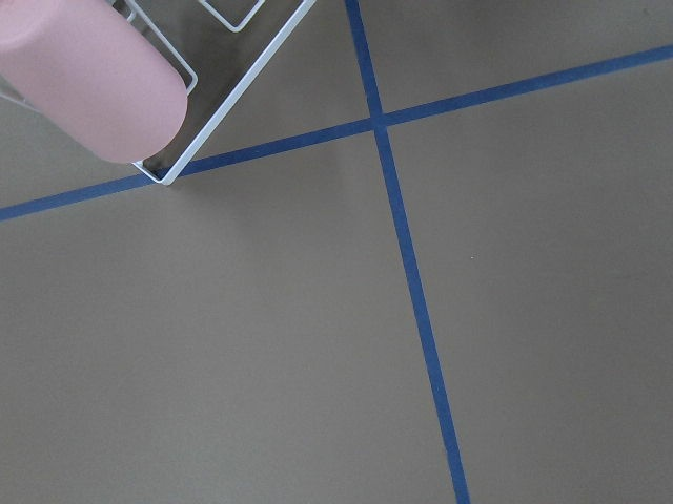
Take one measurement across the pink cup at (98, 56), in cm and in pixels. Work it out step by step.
Physical size ≈ 7.0 cm
Endpoints: (43, 114), (129, 24)
Apparent size = √((129 - 43)² + (114 - 24)²) = 124 px
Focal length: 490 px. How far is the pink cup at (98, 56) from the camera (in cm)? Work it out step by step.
Distance from the camera = focal length × physical size / apparent size = 490 × 7.0 / 124 = 27.7 cm
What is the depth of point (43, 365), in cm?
39.3
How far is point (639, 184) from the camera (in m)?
0.352
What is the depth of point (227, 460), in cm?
38.1
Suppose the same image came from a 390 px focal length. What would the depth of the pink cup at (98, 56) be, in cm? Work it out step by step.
Distance from the camera = focal length × physical size / apparent size = 390 × 7.0 / 124 = 22.0 cm
